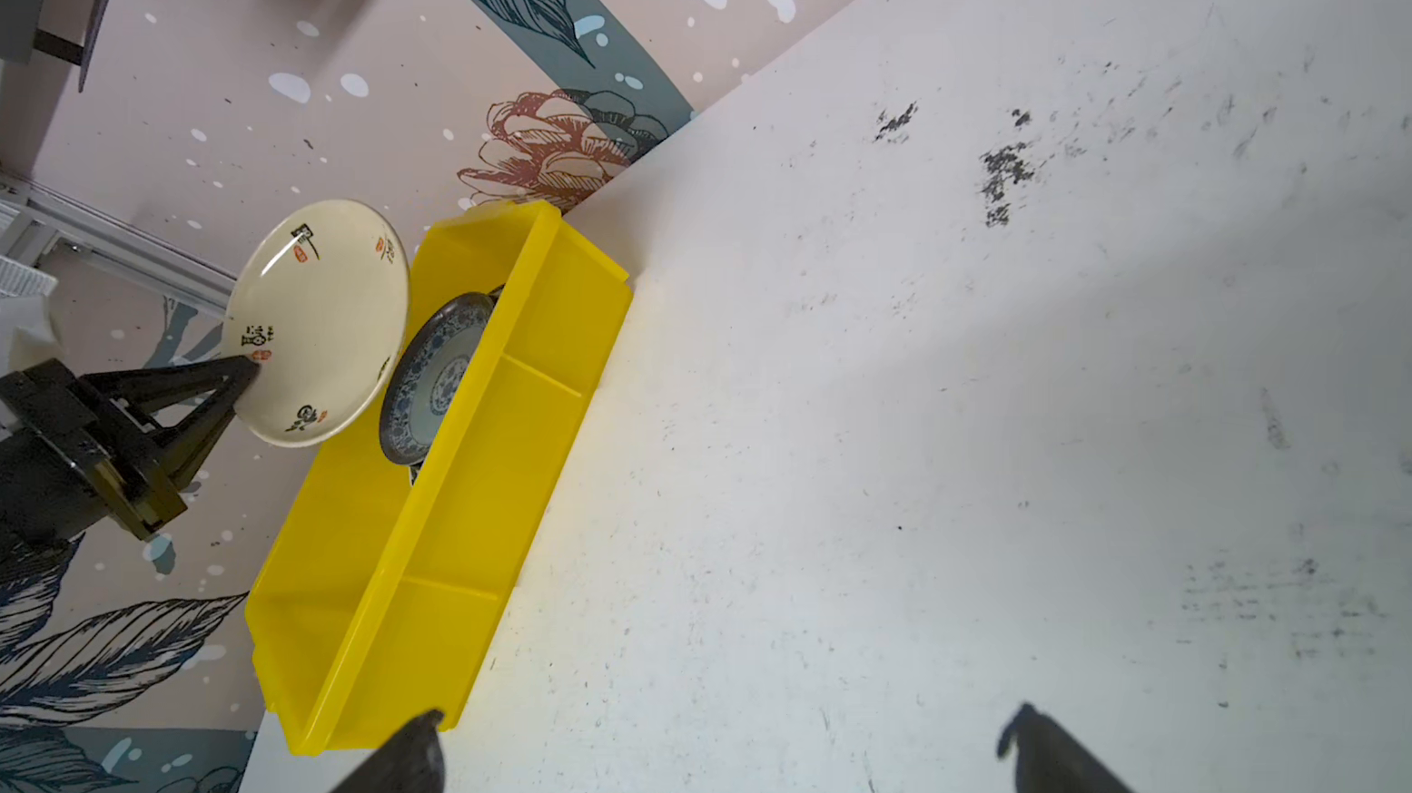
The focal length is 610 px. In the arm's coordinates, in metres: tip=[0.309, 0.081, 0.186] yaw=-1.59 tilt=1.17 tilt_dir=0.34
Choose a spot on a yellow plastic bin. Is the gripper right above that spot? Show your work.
Yellow plastic bin: at (384, 584)
Spot straight below the gripper: (1054, 791)
Error right in the picture ~ -0.337 m
Error up in the picture ~ 0.103 m
Picture right, in the arm's axes = (cos(yaw), sin(yaw)) = (cos(-1.59), sin(-1.59)) = (-0.019, -1.000)
Picture up, in the arm's axes = (-sin(yaw), cos(yaw)) = (1.000, -0.019)
Move = error right * picture right + error up * picture up = -0.337 * (-0.019, -1.000) + 0.103 * (1.000, -0.019) = (0.109, 0.335) m
New position = tip + move = (0.309, 0.081) + (0.109, 0.335) = (0.418, 0.416) m
Length of the move = sqrt(0.109**2 + 0.335**2) = 0.352 m
Lined up (within 0.02 m)? 0.352 >= 0.02, so no
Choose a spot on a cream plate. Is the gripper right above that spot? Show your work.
Cream plate: at (318, 298)
Spot straight below the gripper: (1054, 791)
Error right in the picture ~ -0.352 m
Error up in the picture ~ 0.267 m
Picture right, in the arm's axes = (cos(yaw), sin(yaw)) = (cos(-1.59), sin(-1.59)) = (-0.019, -1.000)
Picture up, in the arm's axes = (-sin(yaw), cos(yaw)) = (1.000, -0.019)
Move = error right * picture right + error up * picture up = -0.352 * (-0.019, -1.000) + 0.267 * (1.000, -0.019) = (0.274, 0.347) m
New position = tip + move = (0.309, 0.081) + (0.274, 0.347) = (0.583, 0.428) m
Length of the move = sqrt(0.274**2 + 0.347**2) = 0.442 m
Lined up (within 0.02 m)? 0.442 >= 0.02, so no
